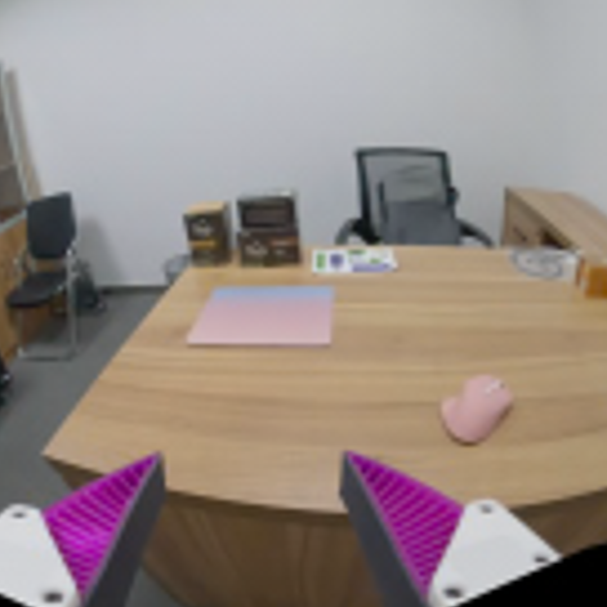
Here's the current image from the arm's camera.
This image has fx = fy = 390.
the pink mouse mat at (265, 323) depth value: 28.3 in
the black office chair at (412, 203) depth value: 59.1 in
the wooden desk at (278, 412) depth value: 20.7 in
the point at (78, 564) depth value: 2.7 in
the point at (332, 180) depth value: 80.3 in
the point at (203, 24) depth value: 64.1 in
